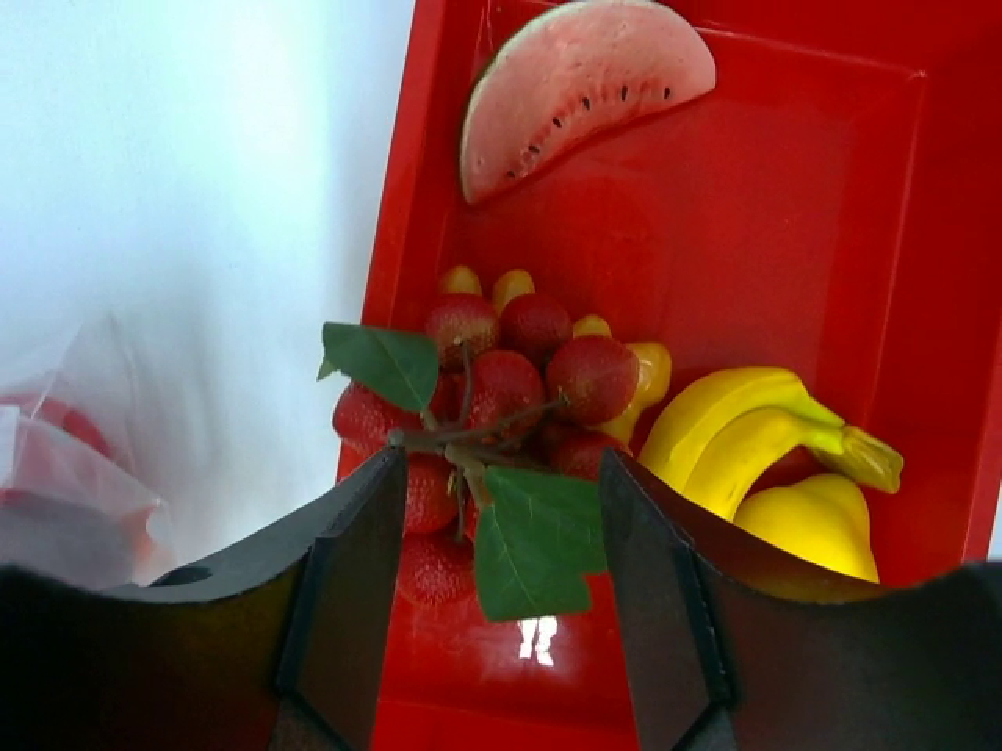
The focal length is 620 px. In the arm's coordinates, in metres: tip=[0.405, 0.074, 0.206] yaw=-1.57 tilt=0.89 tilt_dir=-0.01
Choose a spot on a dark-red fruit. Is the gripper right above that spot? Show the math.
Dark-red fruit: pixel (537, 324)
Going straight down, the gripper lands at: (500, 438)
Error right in the picture: about 0.017 m
Error up in the picture: about 0.049 m
Picture right, in the arm's axes = (cos(yaw), sin(yaw)) = (cos(-1.57), sin(-1.57)) = (0.001, -1.000)
Picture up, in the arm's axes = (-sin(yaw), cos(yaw)) = (1.000, 0.001)
Move = error right * picture right + error up * picture up = 0.017 * (0.001, -1.000) + 0.049 * (1.000, 0.001) = (0.049, -0.017) m
Goal = tip + move = (0.405, 0.074) + (0.049, -0.017) = (0.454, 0.057) m
Distance to move = sqrt(0.049^2 + (-0.017)^2) = 0.052 m
Lined up (within 0.02 m)? 0.052 >= 0.02, so no
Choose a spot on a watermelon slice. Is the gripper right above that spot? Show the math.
Watermelon slice: pixel (592, 66)
Going straight down, the gripper lands at: (500, 438)
Error right in the picture: about 0.046 m
Error up in the picture: about 0.180 m
Picture right, in the arm's axes = (cos(yaw), sin(yaw)) = (cos(-1.57), sin(-1.57)) = (0.001, -1.000)
Picture up, in the arm's axes = (-sin(yaw), cos(yaw)) = (1.000, 0.001)
Move = error right * picture right + error up * picture up = 0.046 * (0.001, -1.000) + 0.180 * (1.000, 0.001) = (0.180, -0.046) m
Goal = tip + move = (0.405, 0.074) + (0.180, -0.046) = (0.585, 0.028) m
Distance to move = sqrt(0.180^2 + (-0.046)^2) = 0.186 m
Lined up (within 0.02 m)? 0.186 >= 0.02, so no
